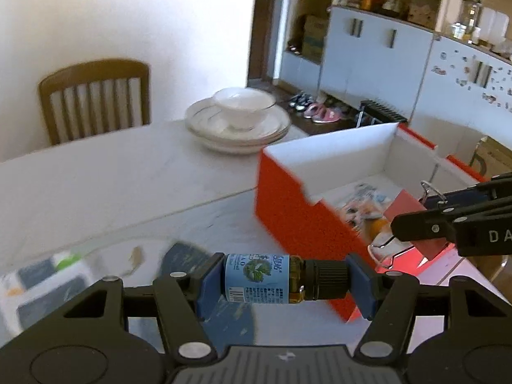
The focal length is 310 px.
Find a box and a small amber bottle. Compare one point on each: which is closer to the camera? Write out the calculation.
Box: at (315, 26), depth ≈ 256.8 cm
Small amber bottle: at (251, 277), depth ≈ 12.6 cm
Depths: 12.6 < 256.8
Closer: small amber bottle
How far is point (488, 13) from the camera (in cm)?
152.5
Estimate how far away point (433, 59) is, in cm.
175.6
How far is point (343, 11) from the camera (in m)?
2.244
